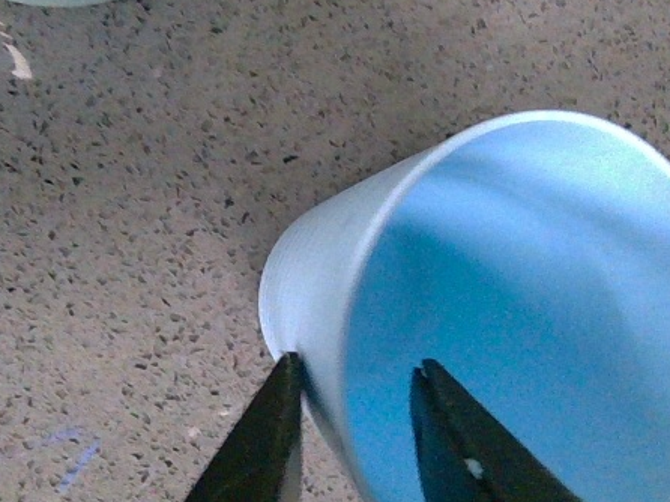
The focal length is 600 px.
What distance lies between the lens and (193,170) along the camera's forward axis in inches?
6.52

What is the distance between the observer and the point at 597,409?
11.8 cm

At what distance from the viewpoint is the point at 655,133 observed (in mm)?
204

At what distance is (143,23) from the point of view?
0.162 m

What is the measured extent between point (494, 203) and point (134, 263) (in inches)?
3.75

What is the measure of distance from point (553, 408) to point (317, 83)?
0.107 m

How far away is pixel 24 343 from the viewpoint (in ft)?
0.508

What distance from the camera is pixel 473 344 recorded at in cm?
15.3

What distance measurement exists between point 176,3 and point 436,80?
0.079 meters

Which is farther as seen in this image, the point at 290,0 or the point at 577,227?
the point at 290,0

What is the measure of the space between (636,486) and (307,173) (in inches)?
4.37

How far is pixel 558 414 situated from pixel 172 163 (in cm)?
11.5

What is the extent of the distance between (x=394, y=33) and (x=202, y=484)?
0.149 metres

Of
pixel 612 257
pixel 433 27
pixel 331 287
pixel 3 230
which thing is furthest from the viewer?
pixel 433 27

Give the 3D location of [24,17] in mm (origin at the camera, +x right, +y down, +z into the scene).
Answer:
(-83, -62, 154)

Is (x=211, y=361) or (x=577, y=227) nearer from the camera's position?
(x=577, y=227)

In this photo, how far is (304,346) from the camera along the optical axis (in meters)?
0.096

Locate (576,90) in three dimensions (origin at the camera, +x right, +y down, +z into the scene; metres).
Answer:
(0.077, -0.051, 0.196)

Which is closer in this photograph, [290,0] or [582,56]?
[290,0]

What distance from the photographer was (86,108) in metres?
0.158

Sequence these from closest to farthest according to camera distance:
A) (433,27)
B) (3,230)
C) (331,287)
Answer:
1. (331,287)
2. (3,230)
3. (433,27)

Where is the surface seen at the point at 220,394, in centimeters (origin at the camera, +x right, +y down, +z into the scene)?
(-3.3, 4.1, 16.8)

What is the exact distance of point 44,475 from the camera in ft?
0.512
